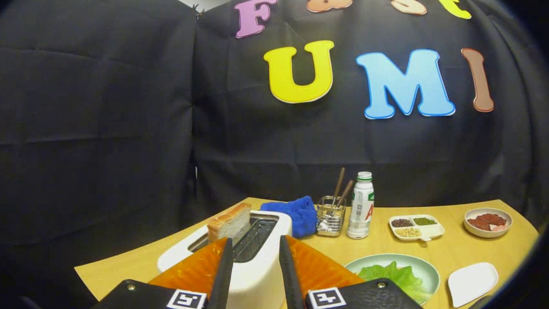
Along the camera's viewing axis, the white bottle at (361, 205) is 483 mm out.
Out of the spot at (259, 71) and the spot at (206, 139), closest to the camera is the spot at (259, 71).
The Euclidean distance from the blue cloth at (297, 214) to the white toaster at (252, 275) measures 406 mm.
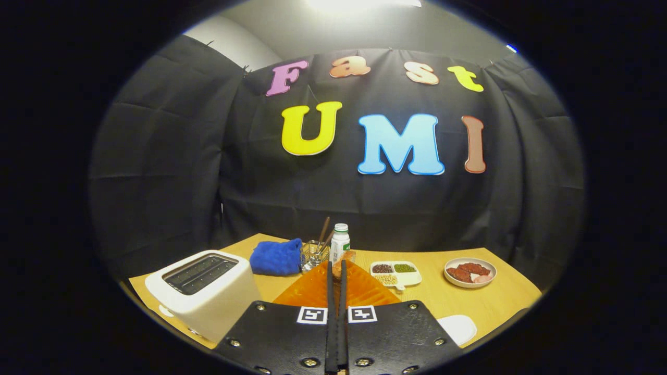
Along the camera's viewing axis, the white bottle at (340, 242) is 441 mm out.
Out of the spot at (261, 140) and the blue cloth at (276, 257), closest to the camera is the blue cloth at (276, 257).
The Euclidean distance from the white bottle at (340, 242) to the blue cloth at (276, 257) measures 206 mm.
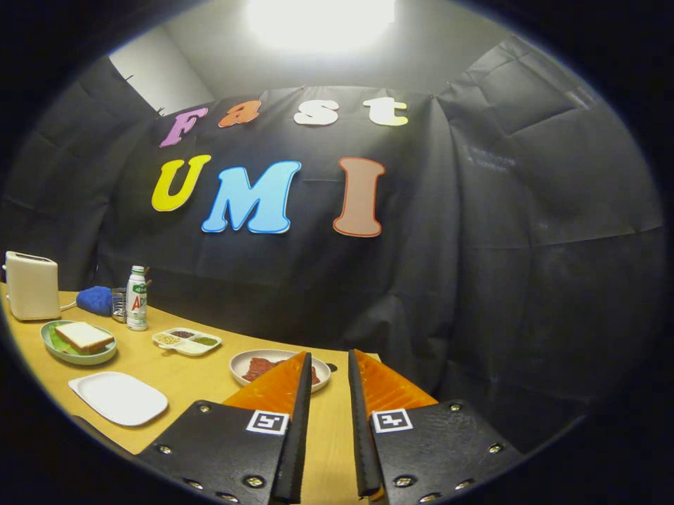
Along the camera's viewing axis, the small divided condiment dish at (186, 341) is 442 mm out.
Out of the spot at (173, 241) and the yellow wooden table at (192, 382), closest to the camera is the yellow wooden table at (192, 382).
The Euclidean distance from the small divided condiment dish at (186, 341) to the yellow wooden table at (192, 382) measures 206 mm.
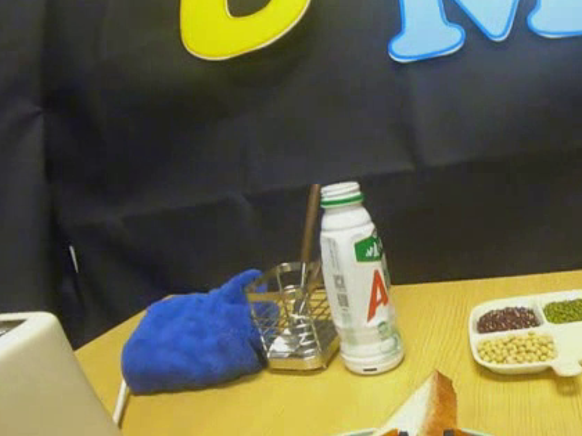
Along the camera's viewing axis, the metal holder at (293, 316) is 456 mm out.
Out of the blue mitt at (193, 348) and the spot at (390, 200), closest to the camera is the blue mitt at (193, 348).
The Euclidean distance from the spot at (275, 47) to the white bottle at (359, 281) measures 495 mm.
